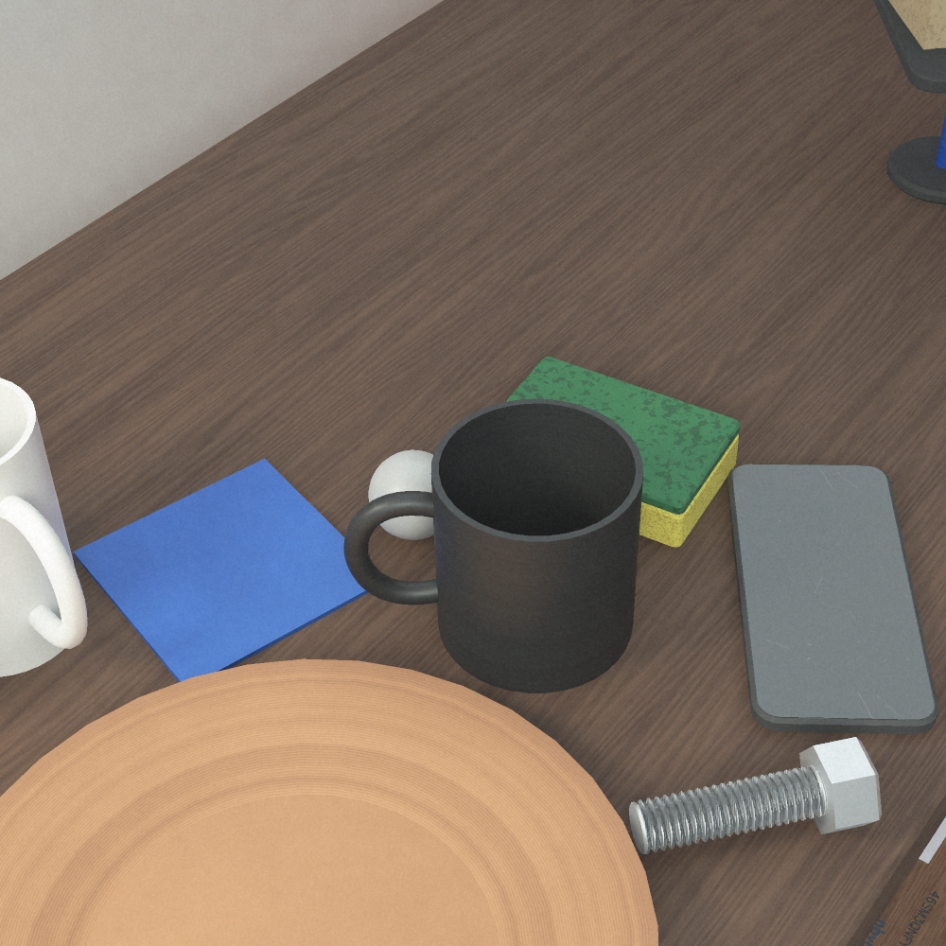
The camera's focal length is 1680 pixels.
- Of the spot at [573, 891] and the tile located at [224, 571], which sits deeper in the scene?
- The tile located at [224, 571].
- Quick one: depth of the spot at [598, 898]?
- 596 mm.
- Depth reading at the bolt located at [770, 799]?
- 617 mm.
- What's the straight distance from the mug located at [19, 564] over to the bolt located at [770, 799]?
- 304 mm.
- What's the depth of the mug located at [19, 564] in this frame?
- 664 mm.
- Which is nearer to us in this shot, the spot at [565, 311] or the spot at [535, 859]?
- The spot at [535, 859].
